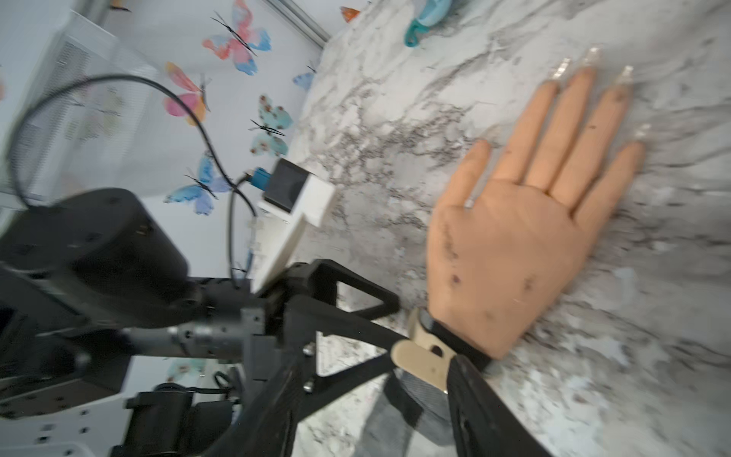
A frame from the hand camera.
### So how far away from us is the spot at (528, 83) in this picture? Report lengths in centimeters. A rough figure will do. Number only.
21

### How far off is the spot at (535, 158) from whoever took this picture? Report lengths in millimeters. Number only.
164

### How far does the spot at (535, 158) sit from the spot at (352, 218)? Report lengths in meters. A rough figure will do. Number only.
0.22

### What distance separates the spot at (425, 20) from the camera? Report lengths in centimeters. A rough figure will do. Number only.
27

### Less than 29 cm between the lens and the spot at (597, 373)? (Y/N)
Y

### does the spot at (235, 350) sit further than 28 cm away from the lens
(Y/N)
N

